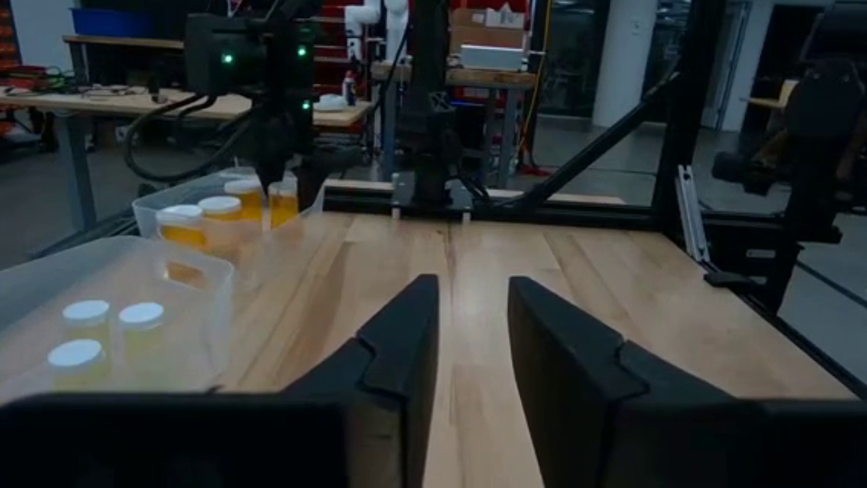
Input: To center the gripper on the small medicine bottle at pixel (77,358), go left or right?
A: left B: right
Output: A
Input: Estimate depth: the small medicine bottle at pixel (77,358).
A: 63 millimetres B: 290 millimetres C: 29 millimetres D: 135 millimetres
Output: B
